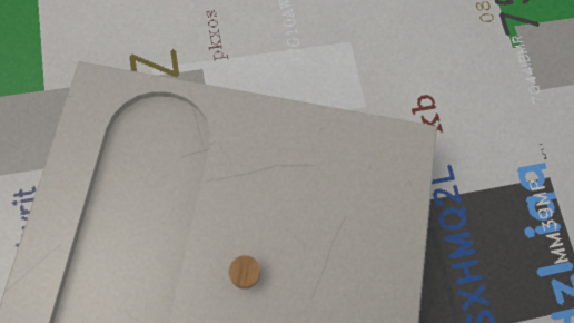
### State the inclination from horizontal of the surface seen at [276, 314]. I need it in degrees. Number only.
0

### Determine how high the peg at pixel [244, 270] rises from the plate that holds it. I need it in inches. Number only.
0.3

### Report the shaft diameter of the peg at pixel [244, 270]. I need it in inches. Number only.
0.3

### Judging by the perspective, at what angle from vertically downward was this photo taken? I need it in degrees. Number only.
17

